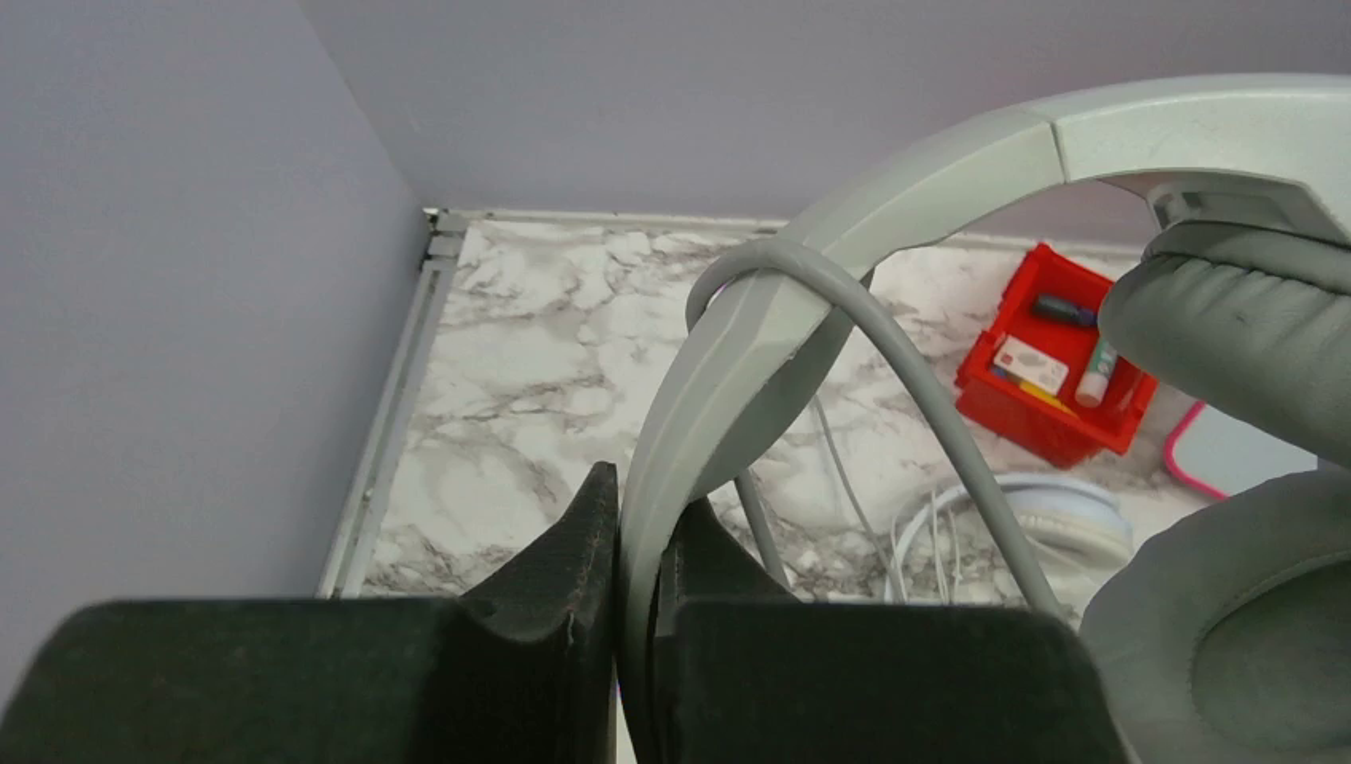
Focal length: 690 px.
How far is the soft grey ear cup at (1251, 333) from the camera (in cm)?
9.5
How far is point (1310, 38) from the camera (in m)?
0.454
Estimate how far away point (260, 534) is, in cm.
51.1
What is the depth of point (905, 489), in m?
0.552
